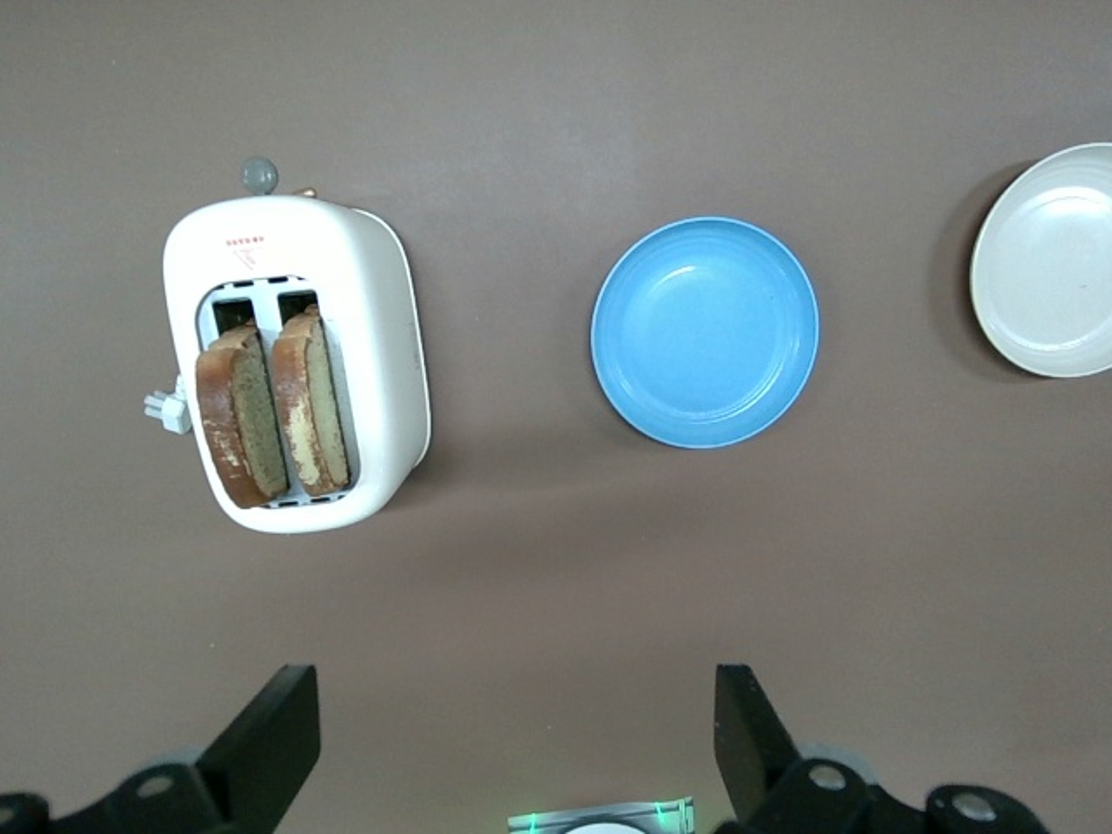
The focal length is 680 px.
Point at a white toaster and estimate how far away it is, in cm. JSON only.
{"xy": [261, 259], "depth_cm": 41.8}
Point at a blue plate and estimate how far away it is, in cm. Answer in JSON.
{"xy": [704, 329], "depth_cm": 59.6}
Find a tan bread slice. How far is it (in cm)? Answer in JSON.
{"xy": [233, 391], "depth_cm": 38.1}
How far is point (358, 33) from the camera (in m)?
0.539
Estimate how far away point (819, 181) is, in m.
0.579
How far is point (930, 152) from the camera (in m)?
0.577
